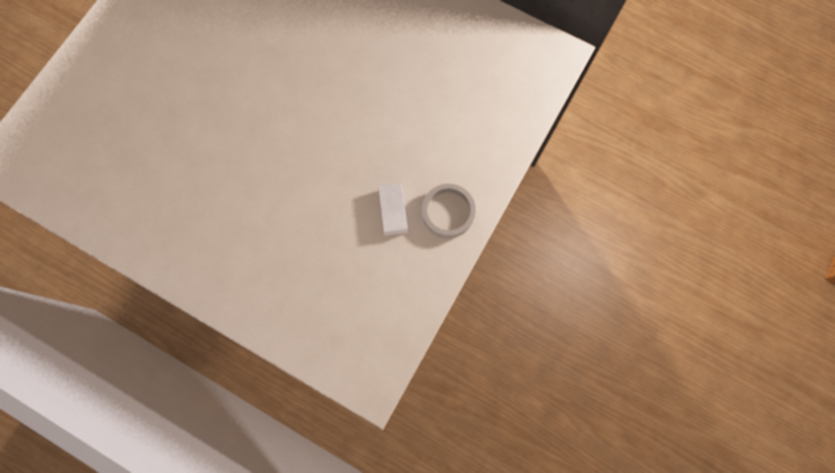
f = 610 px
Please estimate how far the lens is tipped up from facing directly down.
14°
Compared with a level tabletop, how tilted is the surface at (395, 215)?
0°
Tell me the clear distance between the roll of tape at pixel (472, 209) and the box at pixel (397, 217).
0.029 m
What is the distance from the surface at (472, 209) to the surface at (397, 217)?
0.131 m
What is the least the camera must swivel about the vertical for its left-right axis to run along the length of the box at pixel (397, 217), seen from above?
82°
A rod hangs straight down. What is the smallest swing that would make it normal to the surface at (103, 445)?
90°
